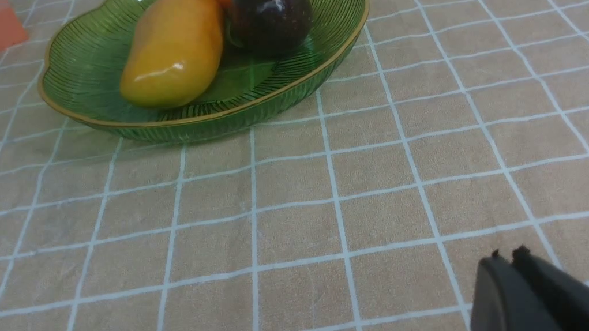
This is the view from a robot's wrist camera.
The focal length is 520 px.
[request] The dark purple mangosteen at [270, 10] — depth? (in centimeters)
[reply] 37.9
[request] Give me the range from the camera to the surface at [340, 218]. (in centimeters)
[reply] 28.8
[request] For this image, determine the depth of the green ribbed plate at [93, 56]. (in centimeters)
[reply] 44.7
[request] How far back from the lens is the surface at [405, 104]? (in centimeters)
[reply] 35.1
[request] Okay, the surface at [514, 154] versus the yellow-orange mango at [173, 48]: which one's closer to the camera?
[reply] surface at [514, 154]
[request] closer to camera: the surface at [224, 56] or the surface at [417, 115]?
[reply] surface at [417, 115]
